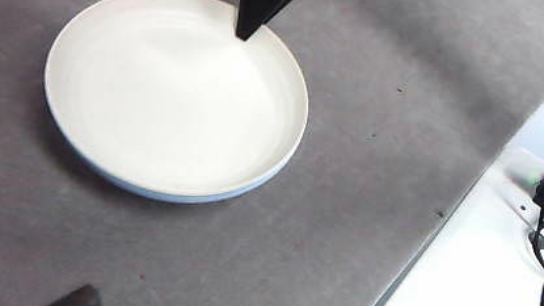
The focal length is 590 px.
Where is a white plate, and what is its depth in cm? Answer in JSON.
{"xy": [184, 112], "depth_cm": 52.6}
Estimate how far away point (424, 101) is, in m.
0.667
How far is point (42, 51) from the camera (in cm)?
55.4
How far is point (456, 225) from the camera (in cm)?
57.1
